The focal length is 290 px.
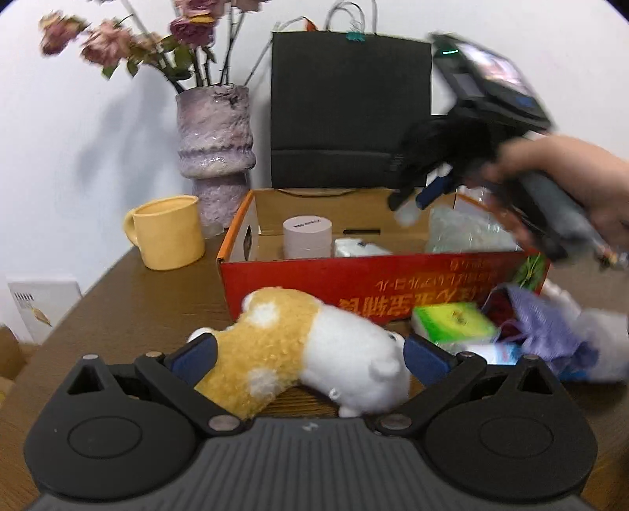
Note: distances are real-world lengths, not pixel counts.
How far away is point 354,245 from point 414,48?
0.337 m

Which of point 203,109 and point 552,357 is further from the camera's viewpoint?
point 203,109

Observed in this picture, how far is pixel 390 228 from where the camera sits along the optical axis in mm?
444

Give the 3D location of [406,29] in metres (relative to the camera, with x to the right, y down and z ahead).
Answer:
(0.183, -0.464, 0.418)

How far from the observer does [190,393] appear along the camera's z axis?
0.231 ft

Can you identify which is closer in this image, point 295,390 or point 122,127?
point 295,390

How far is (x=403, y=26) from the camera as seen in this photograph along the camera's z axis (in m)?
0.415

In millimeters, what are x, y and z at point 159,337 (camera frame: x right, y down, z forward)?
(-140, 64, 234)

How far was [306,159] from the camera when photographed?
1.421ft

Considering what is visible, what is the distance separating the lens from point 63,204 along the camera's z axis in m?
0.521

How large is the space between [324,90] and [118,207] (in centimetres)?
49.7

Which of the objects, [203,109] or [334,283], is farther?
[203,109]

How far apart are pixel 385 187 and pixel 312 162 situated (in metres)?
0.124

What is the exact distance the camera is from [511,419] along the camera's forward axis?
51 millimetres

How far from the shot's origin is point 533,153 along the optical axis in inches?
4.59

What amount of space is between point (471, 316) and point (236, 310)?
0.195 metres

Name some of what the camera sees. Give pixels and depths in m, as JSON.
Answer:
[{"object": "table", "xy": [130, 315], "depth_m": 0.261}, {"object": "plush toy", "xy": [303, 346], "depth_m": 0.166}]

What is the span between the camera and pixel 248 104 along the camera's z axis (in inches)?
16.73
